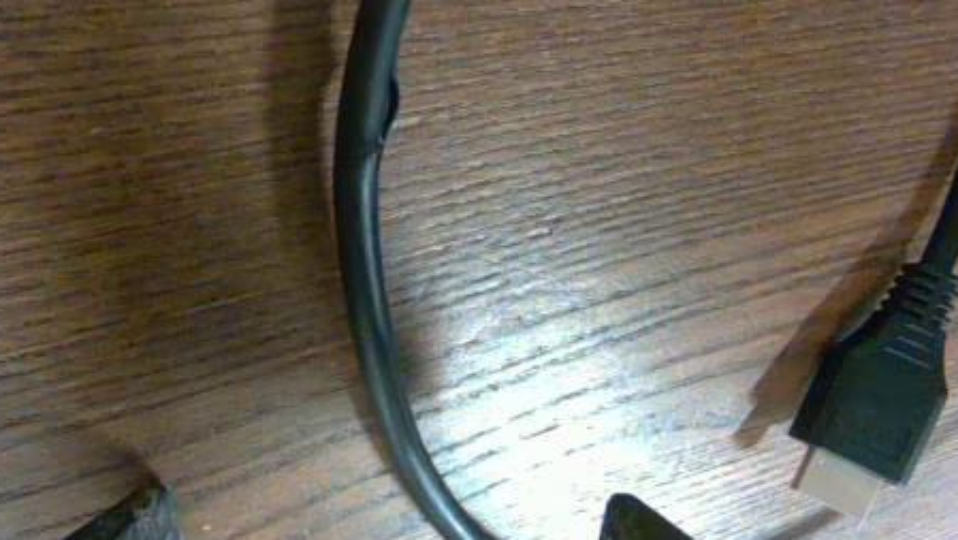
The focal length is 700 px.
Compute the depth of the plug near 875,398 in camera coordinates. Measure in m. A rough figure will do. Looks like 0.14 meters.
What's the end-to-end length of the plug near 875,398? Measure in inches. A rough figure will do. My estimate is 2 inches.
